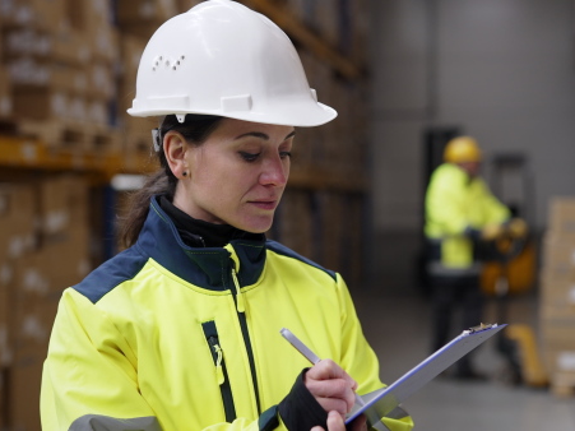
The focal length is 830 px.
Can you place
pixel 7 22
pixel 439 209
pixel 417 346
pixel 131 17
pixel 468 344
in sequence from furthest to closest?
pixel 417 346
pixel 439 209
pixel 131 17
pixel 7 22
pixel 468 344

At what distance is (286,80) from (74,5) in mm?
3532

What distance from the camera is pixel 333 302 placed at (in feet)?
5.45

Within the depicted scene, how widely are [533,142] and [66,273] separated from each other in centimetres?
1079

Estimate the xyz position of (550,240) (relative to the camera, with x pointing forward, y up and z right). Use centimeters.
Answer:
(615, -19, 196)

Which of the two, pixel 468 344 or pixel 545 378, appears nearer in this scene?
pixel 468 344

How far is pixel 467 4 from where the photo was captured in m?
14.3

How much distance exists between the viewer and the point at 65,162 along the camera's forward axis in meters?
4.58

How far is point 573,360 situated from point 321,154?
5187mm

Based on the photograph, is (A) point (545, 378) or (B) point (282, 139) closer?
(B) point (282, 139)

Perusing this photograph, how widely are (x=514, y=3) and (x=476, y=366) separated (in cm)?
878

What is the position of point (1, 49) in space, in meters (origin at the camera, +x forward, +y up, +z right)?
(4.34, 0.87, -1.49)

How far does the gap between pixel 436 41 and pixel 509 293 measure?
16.0 feet

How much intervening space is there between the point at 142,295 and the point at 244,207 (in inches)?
9.5

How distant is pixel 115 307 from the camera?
4.68ft

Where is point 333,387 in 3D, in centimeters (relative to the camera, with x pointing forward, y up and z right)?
(130, -27, 7)

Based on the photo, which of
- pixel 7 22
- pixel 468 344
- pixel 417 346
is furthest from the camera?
pixel 417 346

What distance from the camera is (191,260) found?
1.52m

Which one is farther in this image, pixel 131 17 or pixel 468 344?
pixel 131 17

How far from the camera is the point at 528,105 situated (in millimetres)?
14019

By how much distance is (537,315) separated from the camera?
1016 centimetres

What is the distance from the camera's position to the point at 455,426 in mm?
5486

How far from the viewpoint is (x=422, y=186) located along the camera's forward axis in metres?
13.6
